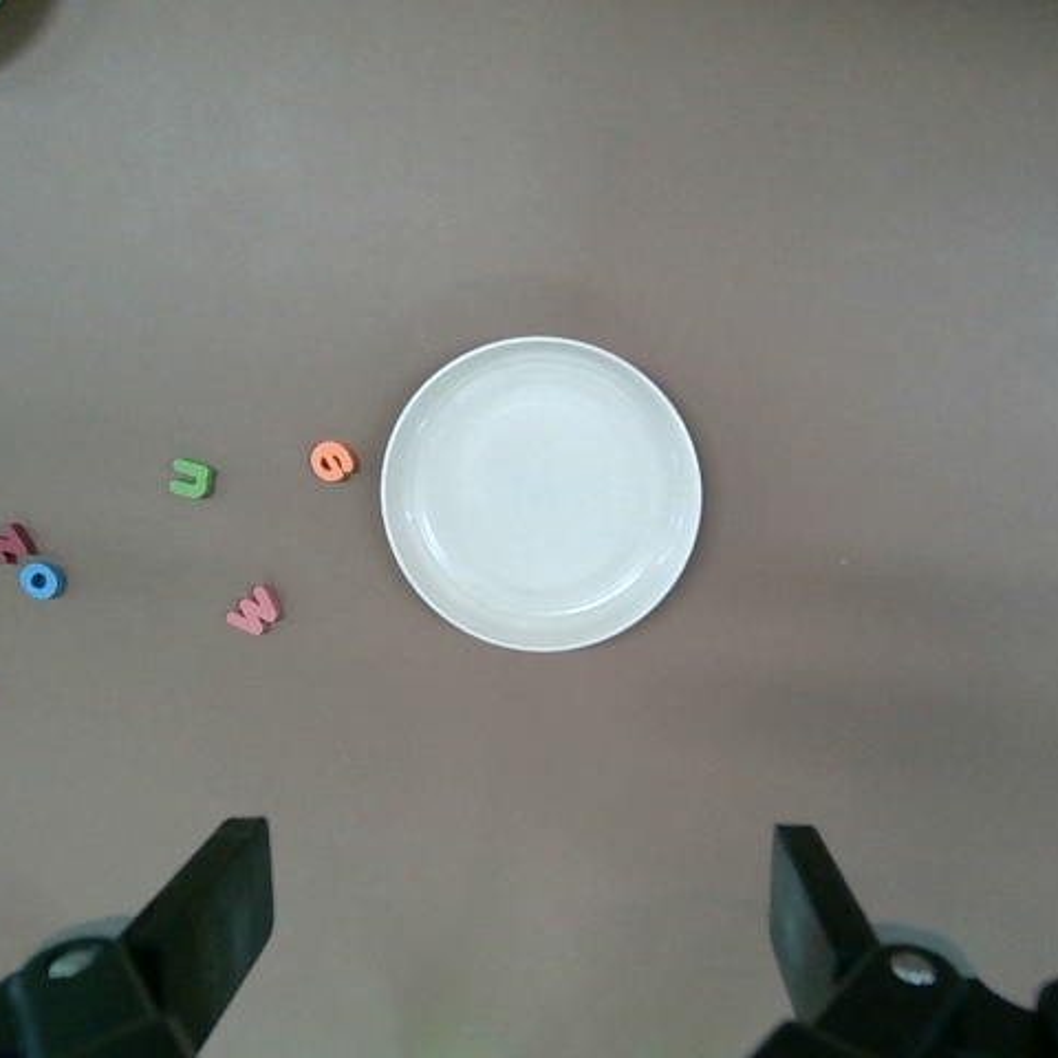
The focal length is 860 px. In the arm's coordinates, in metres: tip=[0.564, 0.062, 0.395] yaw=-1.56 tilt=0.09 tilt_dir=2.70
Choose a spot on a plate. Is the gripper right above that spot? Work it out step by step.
Plate: pixel (543, 479)
Where the gripper would land: (586, 505)
Gap right in the image ~ -0.027 m
Gap up in the image ~ 0.017 m
Image right, in the arm's axes = (cos(yaw), sin(yaw)) = (cos(-1.56), sin(-1.56)) = (0.011, -1.000)
Image up, in the arm's axes = (-sin(yaw), cos(yaw)) = (1.000, 0.011)
Move = gap right * image right + gap up * image up = -0.027 * (0.011, -1.000) + 0.017 * (1.000, 0.011) = (0.017, 0.027) m
Target = tip + move = (0.564, 0.062) + (0.017, 0.027) = (0.581, 0.089) m
Length of the move = sqrt(0.017**2 + 0.027**2) = 0.032 m
Lined up (within 0.02 m)? 0.032 >= 0.02, so no
